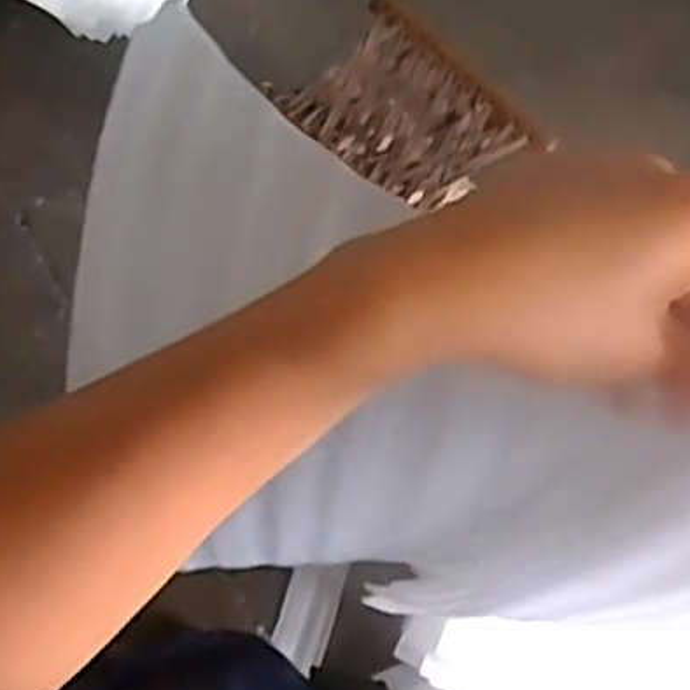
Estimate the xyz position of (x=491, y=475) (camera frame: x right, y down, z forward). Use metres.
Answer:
(0.053, 0.047, 0.382)

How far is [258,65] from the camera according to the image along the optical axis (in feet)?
5.075

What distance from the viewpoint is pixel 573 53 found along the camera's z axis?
5.116 ft

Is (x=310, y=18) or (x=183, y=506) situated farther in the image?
(x=310, y=18)

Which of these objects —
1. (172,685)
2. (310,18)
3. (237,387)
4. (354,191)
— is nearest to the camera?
(237,387)

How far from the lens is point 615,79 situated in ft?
5.033

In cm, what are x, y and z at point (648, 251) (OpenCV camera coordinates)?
(7.7, -2.4, 26.6)

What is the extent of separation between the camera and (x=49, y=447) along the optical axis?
0.922 feet

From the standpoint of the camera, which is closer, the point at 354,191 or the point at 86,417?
the point at 86,417

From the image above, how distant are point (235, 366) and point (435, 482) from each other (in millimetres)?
146

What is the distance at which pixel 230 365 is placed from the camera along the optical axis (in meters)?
0.271

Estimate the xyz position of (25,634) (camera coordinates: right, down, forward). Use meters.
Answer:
(-0.084, 0.076, 0.279)

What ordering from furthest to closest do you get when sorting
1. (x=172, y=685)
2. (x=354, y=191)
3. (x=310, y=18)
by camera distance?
(x=310, y=18) → (x=172, y=685) → (x=354, y=191)

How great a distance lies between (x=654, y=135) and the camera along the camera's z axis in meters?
1.500

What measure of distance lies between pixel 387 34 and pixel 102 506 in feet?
3.527

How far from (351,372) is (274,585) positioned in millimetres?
1052

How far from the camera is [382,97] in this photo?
4.001 ft

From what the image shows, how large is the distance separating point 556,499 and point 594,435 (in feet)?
0.176

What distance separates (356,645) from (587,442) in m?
0.995

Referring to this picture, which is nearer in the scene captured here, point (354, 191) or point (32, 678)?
point (32, 678)

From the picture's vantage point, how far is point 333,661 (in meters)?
1.290

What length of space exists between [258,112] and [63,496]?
138 millimetres

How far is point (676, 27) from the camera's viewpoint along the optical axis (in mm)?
1573
